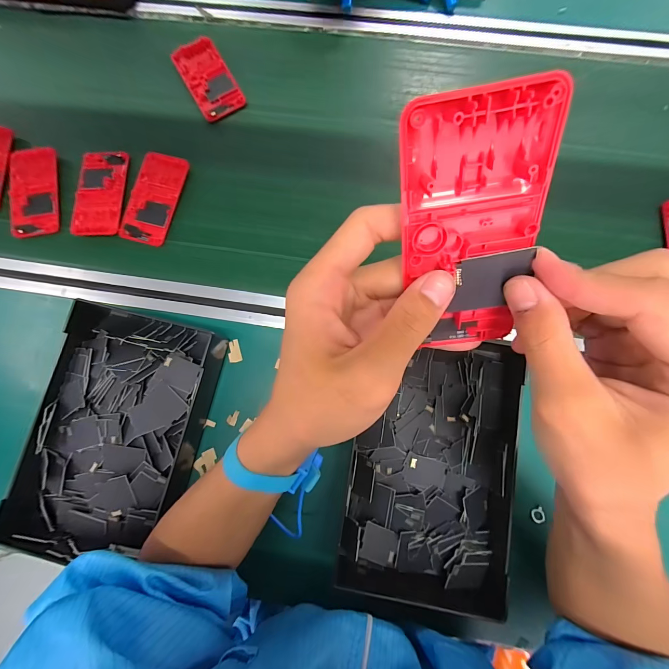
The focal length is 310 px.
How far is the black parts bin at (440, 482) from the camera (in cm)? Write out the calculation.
Opposite edges: (440, 350), (421, 607)
True size: about 27.1 cm
Size in the image = sqrt((440 - 421)^2 + (607 - 350)^2) = 258 px
Distance = focal length * true size / size in the image = 310 * 27.1 / 258 = 32.6 cm
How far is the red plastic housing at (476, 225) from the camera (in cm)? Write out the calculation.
Opposite edges: (486, 83), (485, 341)
True size: about 12.4 cm
Size in the image = sqrt((486 - 485)^2 + (341 - 83)^2) = 258 px
Distance = focal length * true size / size in the image = 310 * 12.4 / 258 = 14.9 cm
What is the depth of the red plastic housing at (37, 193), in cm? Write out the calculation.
Opposite edges: (30, 148), (33, 237)
True size: about 12.0 cm
Size in the image = sqrt((33 - 30)^2 + (237 - 148)^2) = 89 px
Distance = focal length * true size / size in the image = 310 * 12.0 / 89 = 41.8 cm
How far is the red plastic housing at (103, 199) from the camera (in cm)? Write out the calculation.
Opposite edges: (106, 152), (93, 236)
True size: about 11.3 cm
Size in the image = sqrt((106 - 93)^2 + (236 - 152)^2) = 85 px
Distance = focal length * true size / size in the image = 310 * 11.3 / 85 = 41.2 cm
